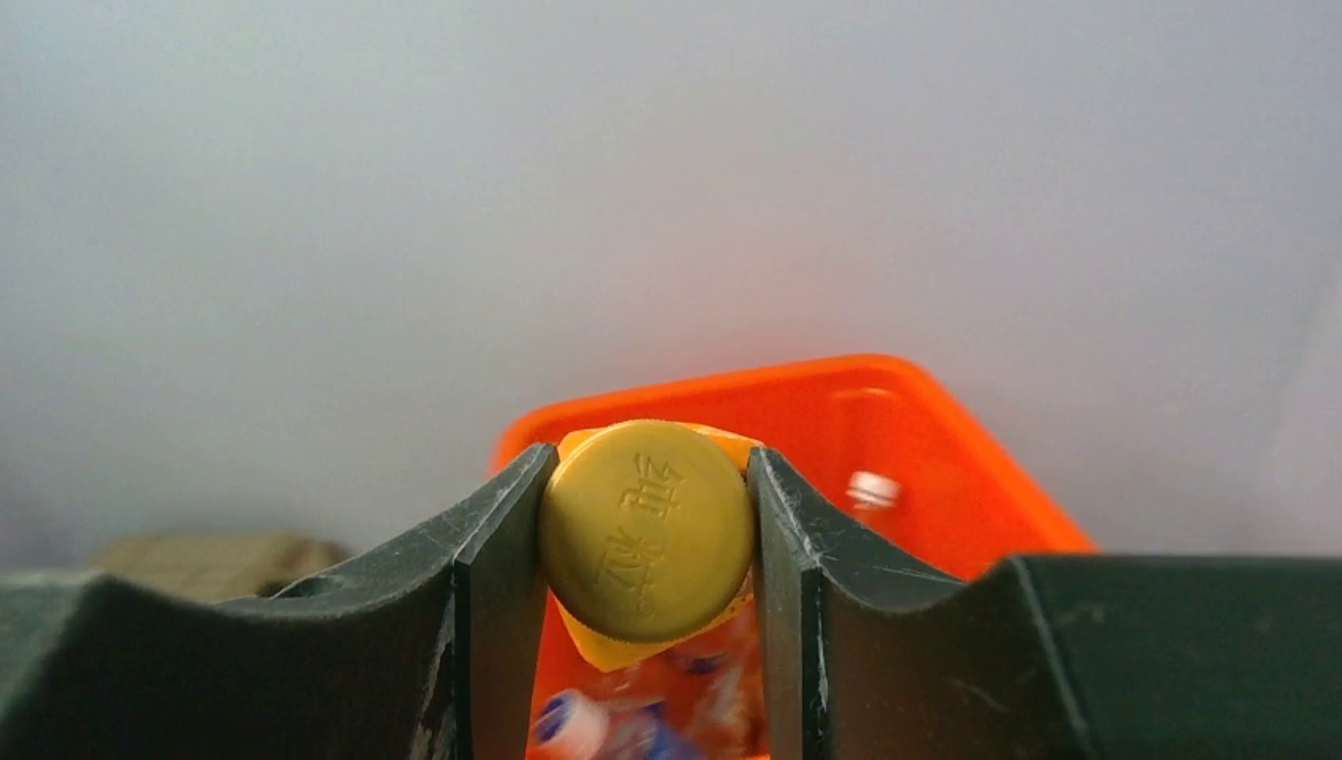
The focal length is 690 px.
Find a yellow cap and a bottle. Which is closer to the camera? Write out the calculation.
Yellow cap: at (644, 507), depth ≈ 11.9 cm
Bottle: at (575, 719), depth ≈ 36.9 cm
Comparison: 11.9 < 36.9
Closer to the camera: yellow cap
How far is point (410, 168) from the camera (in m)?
0.522
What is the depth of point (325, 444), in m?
0.651
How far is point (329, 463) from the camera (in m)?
0.662
